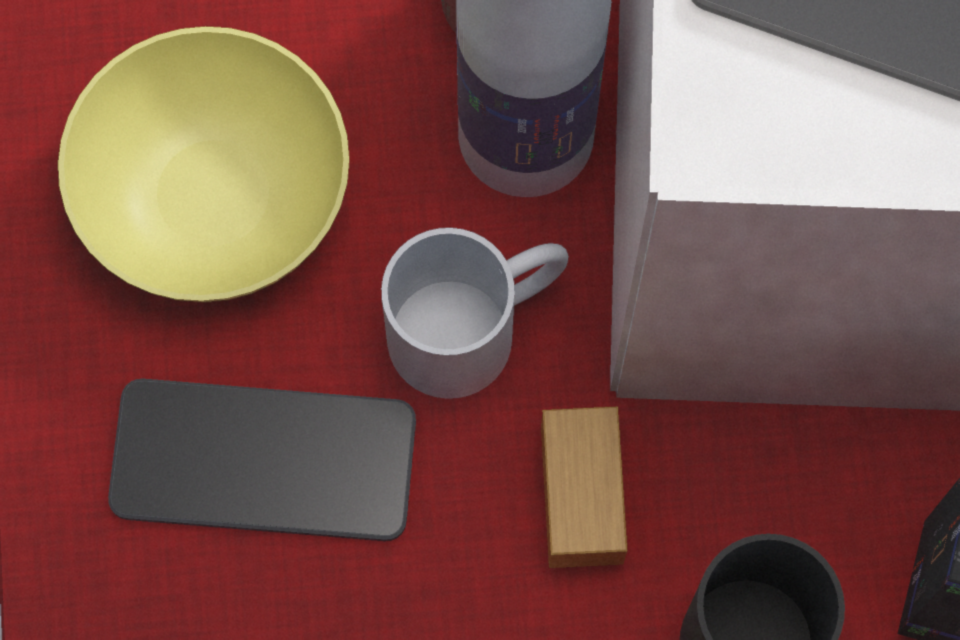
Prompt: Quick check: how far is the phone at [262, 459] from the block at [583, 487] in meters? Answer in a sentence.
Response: The distance separating the phone at [262, 459] and the block at [583, 487] is roughly 0.17 m.

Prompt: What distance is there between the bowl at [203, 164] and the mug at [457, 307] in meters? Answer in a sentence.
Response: Measured point to point, the bowl at [203, 164] and the mug at [457, 307] are 0.16 m apart.

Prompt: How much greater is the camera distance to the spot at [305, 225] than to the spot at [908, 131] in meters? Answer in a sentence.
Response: Measured from the camera, the spot at [305, 225] sits behind the spot at [908, 131] by 0.31 m.

